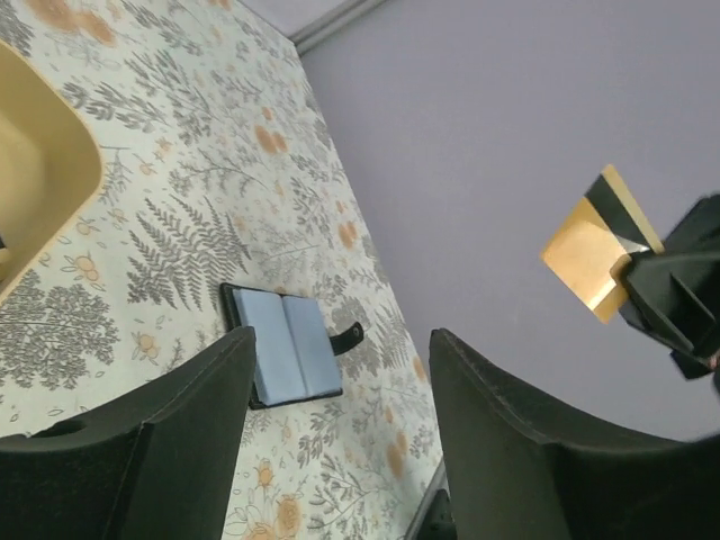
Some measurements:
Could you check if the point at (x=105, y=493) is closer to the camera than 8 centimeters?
Yes

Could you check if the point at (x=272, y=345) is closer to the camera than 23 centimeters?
No

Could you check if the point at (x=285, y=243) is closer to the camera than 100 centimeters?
Yes

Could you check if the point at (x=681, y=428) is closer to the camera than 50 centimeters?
No

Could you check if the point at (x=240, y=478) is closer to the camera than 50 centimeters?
Yes

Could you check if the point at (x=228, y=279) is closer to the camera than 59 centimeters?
Yes

